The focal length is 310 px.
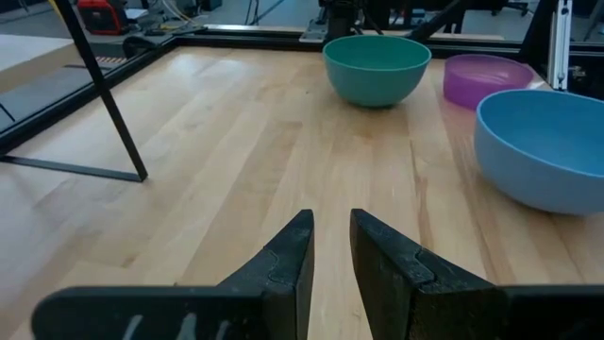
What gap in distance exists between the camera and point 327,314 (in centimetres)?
21.5

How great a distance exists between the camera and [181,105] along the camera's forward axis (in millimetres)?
462

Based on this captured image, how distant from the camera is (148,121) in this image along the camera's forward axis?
1.397 feet

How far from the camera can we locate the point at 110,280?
0.783ft

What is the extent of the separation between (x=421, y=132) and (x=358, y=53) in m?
0.18

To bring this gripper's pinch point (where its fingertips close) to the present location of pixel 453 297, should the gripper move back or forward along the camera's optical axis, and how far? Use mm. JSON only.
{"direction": "back", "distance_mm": 64}

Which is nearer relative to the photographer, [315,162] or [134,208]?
[134,208]

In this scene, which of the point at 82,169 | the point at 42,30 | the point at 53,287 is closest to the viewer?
the point at 53,287

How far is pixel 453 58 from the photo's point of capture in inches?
18.46

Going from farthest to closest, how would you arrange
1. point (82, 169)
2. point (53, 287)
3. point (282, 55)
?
point (282, 55) > point (82, 169) > point (53, 287)

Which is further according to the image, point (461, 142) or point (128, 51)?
point (128, 51)

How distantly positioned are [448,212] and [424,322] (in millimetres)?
256

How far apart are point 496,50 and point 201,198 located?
606 millimetres

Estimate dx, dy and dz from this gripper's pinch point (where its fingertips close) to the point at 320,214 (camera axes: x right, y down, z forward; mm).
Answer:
(5, 20, 177)

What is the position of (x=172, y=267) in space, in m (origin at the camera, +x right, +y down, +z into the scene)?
(-0.107, 0.076, 0.246)

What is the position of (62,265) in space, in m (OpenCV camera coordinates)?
(-0.199, 0.076, 0.249)

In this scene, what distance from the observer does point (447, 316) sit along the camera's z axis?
4.7cm

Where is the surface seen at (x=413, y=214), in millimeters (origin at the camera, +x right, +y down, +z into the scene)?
(102, 38, 284)

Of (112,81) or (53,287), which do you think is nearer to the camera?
(53,287)

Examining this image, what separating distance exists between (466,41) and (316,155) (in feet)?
1.57

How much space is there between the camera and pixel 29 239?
0.27 meters

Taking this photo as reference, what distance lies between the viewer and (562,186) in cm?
22.9

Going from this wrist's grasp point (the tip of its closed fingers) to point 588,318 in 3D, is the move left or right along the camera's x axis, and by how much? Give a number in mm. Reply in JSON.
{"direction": "right", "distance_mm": 24}

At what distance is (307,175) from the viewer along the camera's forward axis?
1.084 ft

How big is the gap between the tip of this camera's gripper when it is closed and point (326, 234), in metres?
0.16

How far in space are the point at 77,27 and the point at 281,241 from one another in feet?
0.85

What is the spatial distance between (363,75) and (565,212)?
24.4 centimetres
